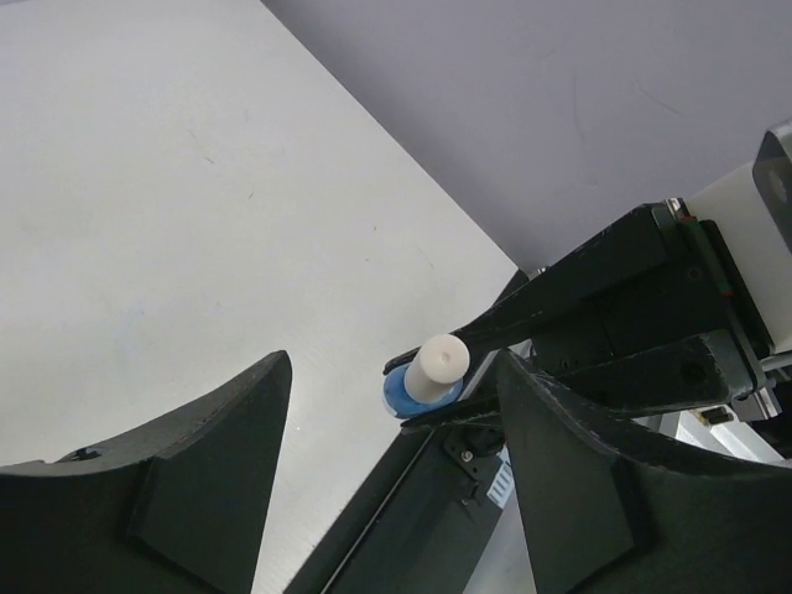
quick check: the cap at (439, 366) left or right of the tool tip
Right.
